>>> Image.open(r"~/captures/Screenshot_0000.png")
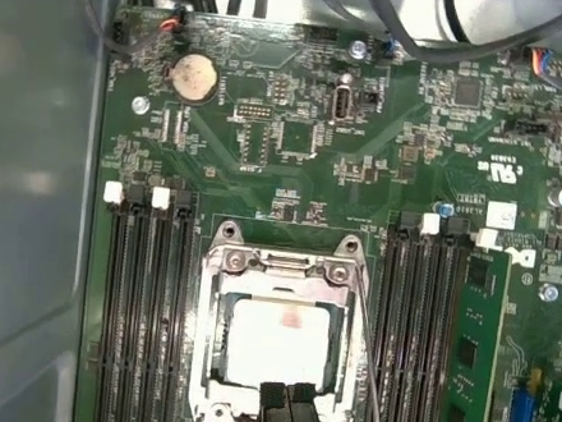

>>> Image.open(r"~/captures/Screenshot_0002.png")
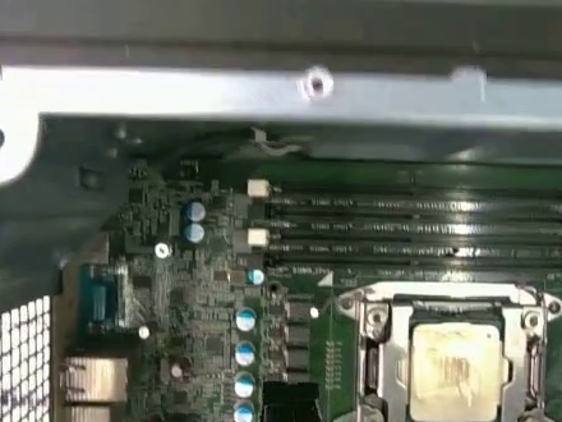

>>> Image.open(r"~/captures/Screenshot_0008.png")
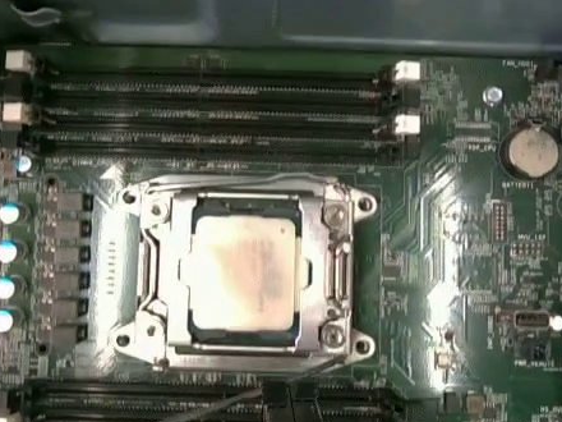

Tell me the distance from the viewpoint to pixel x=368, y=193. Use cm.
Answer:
20.5 centimeters
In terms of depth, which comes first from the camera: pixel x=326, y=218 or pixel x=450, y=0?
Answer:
Pixel x=450, y=0
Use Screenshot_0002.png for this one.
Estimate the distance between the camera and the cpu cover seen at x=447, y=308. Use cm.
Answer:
22.6 centimeters
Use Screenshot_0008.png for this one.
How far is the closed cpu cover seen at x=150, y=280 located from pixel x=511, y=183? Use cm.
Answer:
14.9 centimeters
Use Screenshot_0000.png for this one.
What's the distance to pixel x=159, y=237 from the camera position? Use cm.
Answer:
22.6 centimeters
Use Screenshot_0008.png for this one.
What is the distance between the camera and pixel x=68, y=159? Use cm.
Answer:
19.9 centimeters
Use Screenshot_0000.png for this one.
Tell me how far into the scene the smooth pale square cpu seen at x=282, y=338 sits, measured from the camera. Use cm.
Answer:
22.5 centimeters
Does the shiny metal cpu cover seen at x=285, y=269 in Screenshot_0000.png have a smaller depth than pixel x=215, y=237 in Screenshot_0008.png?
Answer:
No
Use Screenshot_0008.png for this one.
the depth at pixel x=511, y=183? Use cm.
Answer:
20.8 centimeters
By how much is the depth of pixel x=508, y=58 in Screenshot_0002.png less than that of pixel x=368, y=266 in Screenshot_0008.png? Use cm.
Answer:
12.6 centimeters
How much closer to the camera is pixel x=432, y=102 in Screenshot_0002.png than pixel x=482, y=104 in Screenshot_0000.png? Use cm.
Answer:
15.4 centimeters
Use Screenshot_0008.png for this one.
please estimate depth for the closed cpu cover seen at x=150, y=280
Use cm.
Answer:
19.4 centimeters
